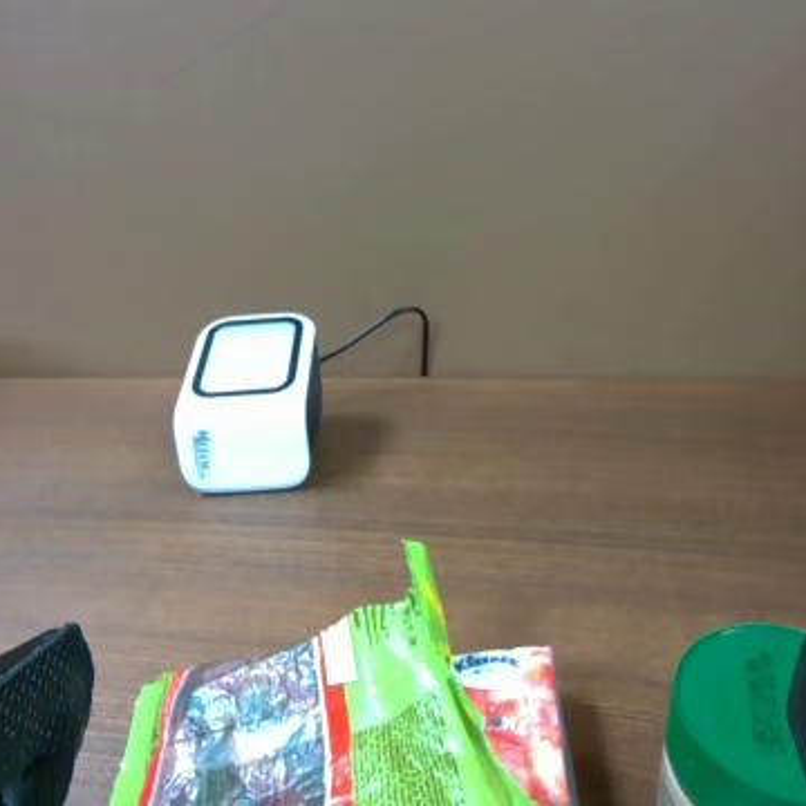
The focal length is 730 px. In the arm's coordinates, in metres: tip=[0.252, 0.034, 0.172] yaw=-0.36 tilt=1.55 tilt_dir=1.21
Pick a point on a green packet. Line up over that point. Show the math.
Green packet: at (336, 724)
Going straight down, the gripper lands: below the picture
Gap right in the picture ≈ -0.050 m
Gap up in the picture ≈ 0.121 m
Picture right, in the arm's axes = (cos(yaw), sin(yaw)) = (cos(-0.36), sin(-0.36)) = (0.936, -0.352)
Picture up, in the arm's axes = (-sin(yaw), cos(yaw)) = (0.352, 0.936)
Move = gap right × picture right + gap up × picture up = -0.050 × (0.936, -0.352) + 0.121 × (0.352, 0.936) = (-0.004, 0.131) m
Goal = tip + move = (0.252, 0.034) + (-0.004, 0.131) = (0.248, 0.165) m
Distance to move = √((-0.004)² + 0.131²) = 0.131 m
Already lined up (within 0.02 m)? 0.131 ≥ 0.02, so no
